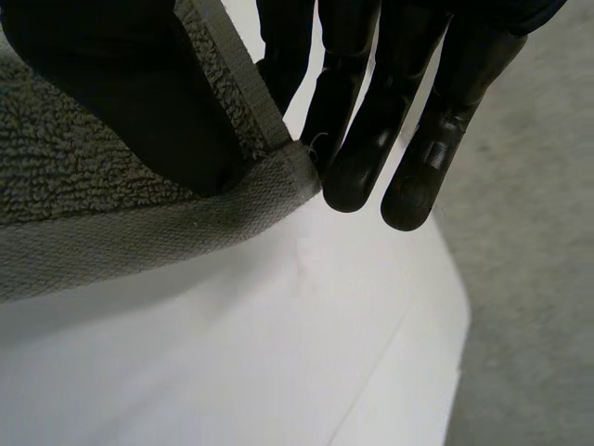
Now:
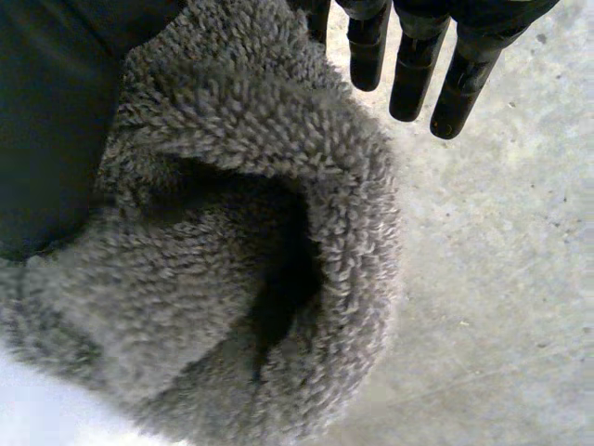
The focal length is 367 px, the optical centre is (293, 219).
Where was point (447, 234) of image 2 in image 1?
[529, 430]
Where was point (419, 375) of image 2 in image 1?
out of view
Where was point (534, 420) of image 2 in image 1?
out of view
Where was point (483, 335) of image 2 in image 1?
out of view
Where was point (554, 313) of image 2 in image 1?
out of view
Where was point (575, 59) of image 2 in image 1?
out of view
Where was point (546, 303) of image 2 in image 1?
out of view
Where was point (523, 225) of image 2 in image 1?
out of view
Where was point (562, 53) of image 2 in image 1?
out of view
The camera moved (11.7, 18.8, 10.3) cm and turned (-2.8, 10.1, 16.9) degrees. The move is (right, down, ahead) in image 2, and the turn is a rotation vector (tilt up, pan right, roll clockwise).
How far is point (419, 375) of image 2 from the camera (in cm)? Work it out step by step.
In image 1: out of view, so can't triangulate
Depth by eye ≈ 74.4 cm
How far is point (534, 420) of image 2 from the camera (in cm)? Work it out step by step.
In image 1: out of view, so can't triangulate
Depth by eye ≈ 71.5 cm
